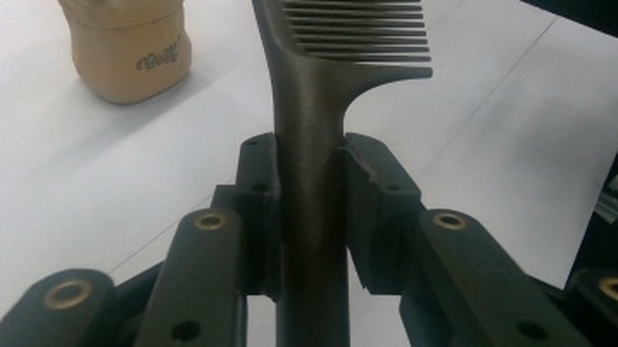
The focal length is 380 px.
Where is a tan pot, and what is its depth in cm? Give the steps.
Pixel: (130, 42)
Endpoints: (73, 49), (190, 49)
Apparent size = 190 - 73 = 117 px
Physical size ≈ 7.9 cm
Distance = focal length × physical size / apparent size = 380 × 7.9 / 117 = 25.7 cm
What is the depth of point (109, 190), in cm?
23.4
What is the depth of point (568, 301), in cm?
6.5
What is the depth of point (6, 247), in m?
0.205
